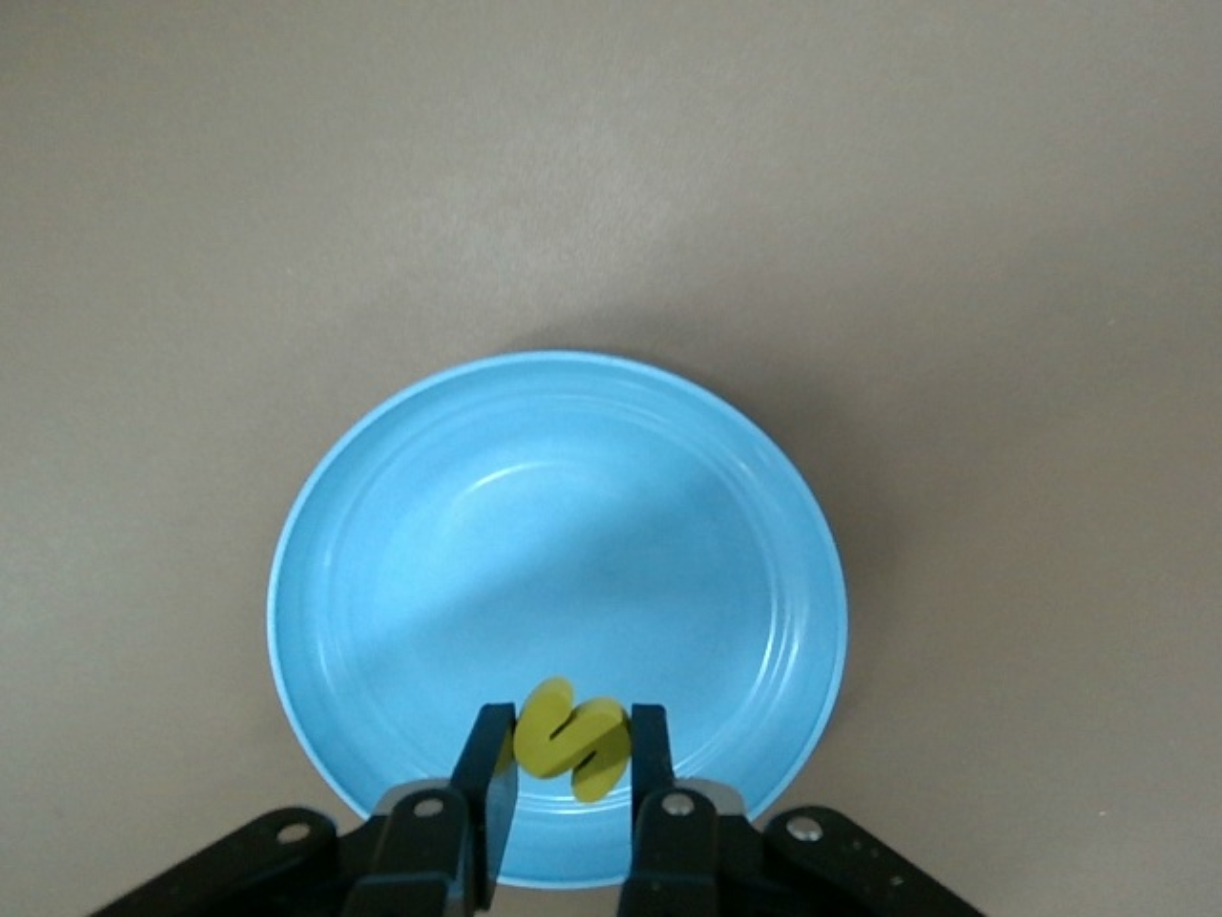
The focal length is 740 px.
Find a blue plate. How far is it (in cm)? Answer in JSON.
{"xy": [537, 516], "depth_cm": 26.0}
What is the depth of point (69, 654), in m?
0.274
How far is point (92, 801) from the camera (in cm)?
28.7
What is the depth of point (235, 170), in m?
0.239
